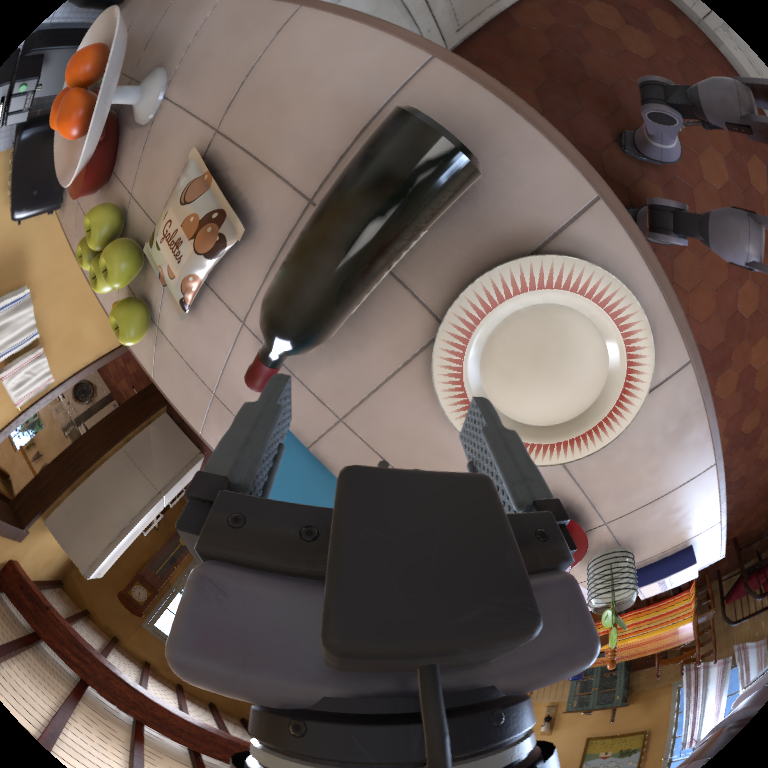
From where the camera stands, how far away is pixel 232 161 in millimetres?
231

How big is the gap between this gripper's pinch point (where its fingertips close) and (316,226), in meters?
0.125

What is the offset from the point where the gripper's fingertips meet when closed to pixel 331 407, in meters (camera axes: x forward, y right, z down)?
(0.195, -0.061, 0.015)

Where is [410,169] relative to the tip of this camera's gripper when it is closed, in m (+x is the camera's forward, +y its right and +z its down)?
(-0.021, 0.016, -0.132)

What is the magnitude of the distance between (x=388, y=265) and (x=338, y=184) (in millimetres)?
66

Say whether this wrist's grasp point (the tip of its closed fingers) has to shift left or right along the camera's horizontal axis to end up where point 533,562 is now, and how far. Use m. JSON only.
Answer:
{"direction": "right", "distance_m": 0.039}

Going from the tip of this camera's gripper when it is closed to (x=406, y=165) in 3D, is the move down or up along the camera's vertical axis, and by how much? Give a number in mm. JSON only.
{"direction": "up", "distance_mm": 134}

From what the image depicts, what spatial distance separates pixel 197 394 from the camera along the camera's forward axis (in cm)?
46.6

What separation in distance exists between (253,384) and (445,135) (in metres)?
0.286

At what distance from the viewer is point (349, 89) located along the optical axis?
16.6 cm

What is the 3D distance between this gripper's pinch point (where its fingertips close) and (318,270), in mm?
103

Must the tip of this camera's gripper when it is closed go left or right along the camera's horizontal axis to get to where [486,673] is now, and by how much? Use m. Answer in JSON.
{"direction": "right", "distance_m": 0.021}

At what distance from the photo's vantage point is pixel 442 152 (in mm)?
128

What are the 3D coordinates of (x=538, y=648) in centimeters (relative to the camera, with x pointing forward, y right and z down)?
(3.8, 3.1, 5.4)

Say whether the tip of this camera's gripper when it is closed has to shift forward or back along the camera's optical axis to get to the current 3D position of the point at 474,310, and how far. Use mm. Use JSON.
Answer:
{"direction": "forward", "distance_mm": 62}

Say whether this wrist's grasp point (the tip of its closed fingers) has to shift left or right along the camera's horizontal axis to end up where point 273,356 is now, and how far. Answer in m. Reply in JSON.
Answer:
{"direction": "left", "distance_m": 0.104}

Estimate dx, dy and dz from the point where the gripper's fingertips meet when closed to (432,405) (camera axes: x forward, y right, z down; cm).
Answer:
(14.3, 5.1, 0.9)

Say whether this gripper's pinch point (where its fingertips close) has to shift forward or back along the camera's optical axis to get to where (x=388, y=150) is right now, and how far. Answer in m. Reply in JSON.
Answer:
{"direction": "back", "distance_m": 0.024}

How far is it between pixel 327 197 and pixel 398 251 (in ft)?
0.198

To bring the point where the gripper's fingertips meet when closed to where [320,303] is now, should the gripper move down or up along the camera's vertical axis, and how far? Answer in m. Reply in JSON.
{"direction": "up", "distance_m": 0.070}
